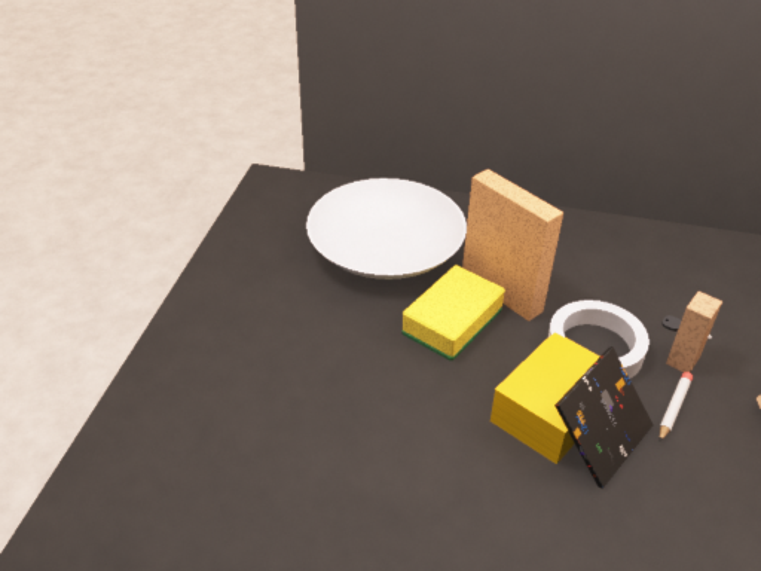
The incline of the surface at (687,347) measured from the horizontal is 90°.
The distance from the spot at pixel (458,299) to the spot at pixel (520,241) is 3.6 inches.
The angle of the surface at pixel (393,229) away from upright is 89°.
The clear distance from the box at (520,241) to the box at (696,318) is 5.6 inches.
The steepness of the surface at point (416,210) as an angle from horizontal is 38°.
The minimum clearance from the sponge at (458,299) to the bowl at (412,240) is 0.5 inches.
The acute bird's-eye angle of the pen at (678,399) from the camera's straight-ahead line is 31°.
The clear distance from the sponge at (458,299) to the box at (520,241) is 0.4 inches.
